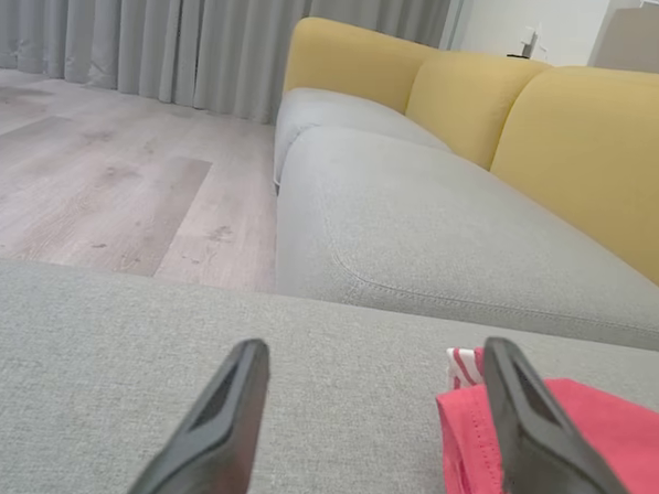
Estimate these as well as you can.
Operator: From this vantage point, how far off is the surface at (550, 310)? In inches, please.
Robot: About 25 in
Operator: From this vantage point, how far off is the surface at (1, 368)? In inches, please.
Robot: About 11 in
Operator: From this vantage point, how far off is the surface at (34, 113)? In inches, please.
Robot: About 98 in
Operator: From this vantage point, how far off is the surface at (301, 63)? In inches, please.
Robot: About 109 in
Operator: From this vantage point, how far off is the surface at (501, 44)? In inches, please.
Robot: About 100 in
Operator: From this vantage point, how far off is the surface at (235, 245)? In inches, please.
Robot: About 60 in
